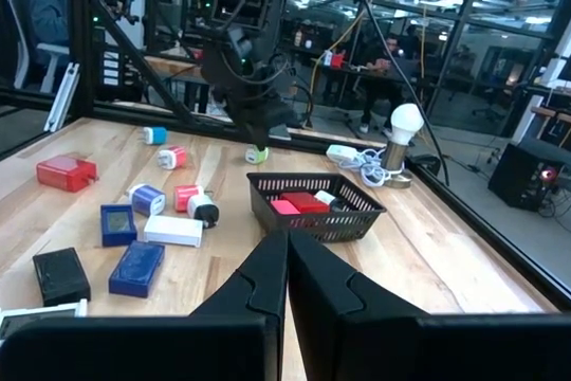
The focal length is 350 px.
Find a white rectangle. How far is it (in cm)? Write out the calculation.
Location: (176, 231)
Edge pixels: (145, 227), (201, 233)
Apparent size = √((201 - 145)² + (233 - 227)²) = 56 px
True size ≈ 6.0 cm
Depth = focal length · true size / apparent size = 350 · 6.0 / 56 = 37.5 cm
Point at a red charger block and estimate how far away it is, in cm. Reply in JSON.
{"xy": [66, 173], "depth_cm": 43.8}
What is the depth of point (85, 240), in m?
0.36
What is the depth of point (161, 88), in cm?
72.2
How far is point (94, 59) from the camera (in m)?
0.67
